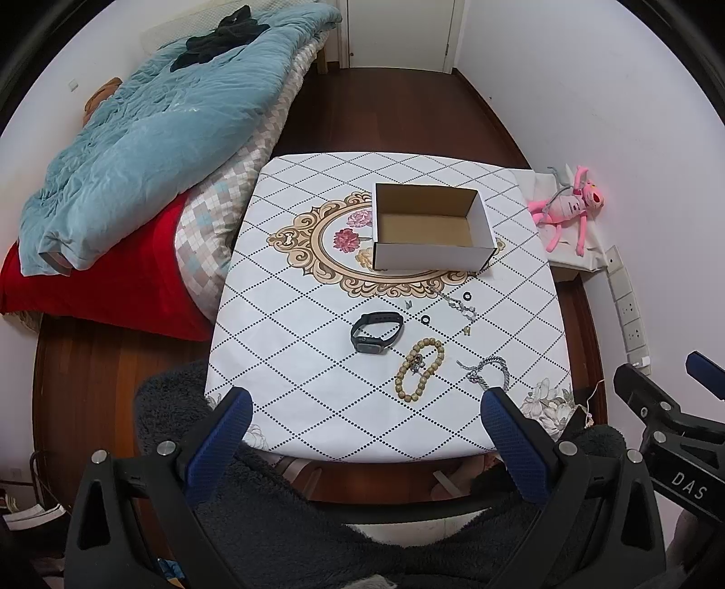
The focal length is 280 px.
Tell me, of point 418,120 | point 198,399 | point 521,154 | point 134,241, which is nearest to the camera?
point 198,399

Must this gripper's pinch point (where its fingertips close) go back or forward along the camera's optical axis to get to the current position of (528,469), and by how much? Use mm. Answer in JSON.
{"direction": "back", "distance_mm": 65}

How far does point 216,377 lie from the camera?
35.5cm

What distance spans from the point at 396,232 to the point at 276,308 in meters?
0.227

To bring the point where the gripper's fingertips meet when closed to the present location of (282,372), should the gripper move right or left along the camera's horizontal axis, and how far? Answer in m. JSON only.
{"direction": "left", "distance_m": 0.113}

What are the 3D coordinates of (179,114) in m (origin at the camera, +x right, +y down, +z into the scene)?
(-0.383, -0.399, 0.370)

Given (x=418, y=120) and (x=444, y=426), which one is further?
(x=418, y=120)

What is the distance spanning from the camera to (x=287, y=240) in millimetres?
442

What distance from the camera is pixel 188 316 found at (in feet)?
1.624

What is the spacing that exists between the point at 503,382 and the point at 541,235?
2.165ft

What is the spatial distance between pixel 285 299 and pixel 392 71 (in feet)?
7.431

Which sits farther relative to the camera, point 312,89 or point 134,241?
point 312,89

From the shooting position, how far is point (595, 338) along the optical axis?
748 millimetres

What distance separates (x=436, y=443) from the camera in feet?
1.079

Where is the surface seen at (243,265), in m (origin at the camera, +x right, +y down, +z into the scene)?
(-0.200, -0.070, 0.423)

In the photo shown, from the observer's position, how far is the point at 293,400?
1.145ft

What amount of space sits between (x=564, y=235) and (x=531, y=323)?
64.7cm

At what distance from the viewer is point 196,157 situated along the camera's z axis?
15.63 inches

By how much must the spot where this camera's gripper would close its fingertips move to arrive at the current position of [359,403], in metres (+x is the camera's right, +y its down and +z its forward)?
(-0.007, 0.090, 0.219)

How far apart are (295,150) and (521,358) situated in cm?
130.2

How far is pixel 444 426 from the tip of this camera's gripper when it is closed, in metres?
0.264

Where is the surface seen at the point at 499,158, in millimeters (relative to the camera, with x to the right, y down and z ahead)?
(719, -798, 1202)

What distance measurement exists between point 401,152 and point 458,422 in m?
1.234

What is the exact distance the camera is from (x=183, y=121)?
37.2 cm

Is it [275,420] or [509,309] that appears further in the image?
[509,309]

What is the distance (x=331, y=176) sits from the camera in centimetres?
50.1

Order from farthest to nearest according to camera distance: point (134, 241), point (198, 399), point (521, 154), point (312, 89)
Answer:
point (312, 89) → point (521, 154) → point (134, 241) → point (198, 399)
